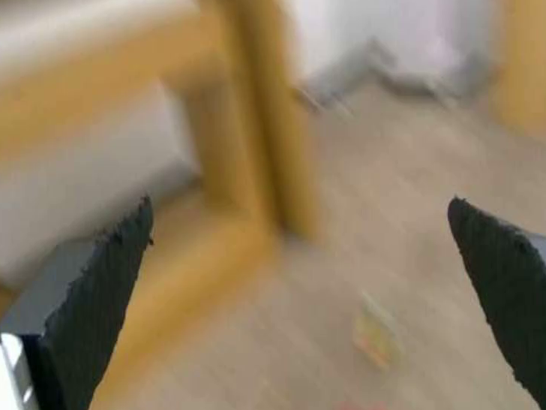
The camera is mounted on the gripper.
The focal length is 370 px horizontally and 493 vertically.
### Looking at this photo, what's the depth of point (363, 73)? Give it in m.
1.982 m

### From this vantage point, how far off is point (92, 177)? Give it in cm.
123.6 cm

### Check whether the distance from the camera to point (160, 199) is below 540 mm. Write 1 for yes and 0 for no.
0

